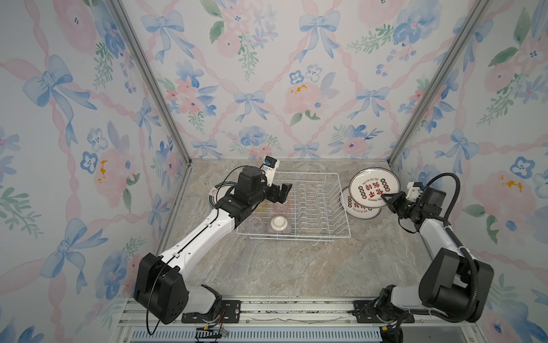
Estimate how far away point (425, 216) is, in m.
0.625
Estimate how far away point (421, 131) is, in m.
1.028
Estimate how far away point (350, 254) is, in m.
0.893
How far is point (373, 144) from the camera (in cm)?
119.0
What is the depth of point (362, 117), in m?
1.051
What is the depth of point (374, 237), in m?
0.940
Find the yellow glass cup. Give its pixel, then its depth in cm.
(263, 207), 97.8 cm
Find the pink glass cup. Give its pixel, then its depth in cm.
(284, 207), 93.9 cm
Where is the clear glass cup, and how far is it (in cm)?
(255, 222), 86.1 cm
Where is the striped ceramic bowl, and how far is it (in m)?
(279, 223), 0.893 m
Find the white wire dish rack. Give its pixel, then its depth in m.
(314, 209), 1.025 m
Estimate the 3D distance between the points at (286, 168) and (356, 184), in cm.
40.3
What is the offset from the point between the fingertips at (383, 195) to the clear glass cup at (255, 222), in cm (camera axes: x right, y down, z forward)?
-52.8, 10.6, -2.0
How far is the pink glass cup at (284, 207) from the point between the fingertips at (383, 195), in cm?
41.3
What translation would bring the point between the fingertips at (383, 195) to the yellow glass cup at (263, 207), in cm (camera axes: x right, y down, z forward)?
-50.3, 6.1, 9.7
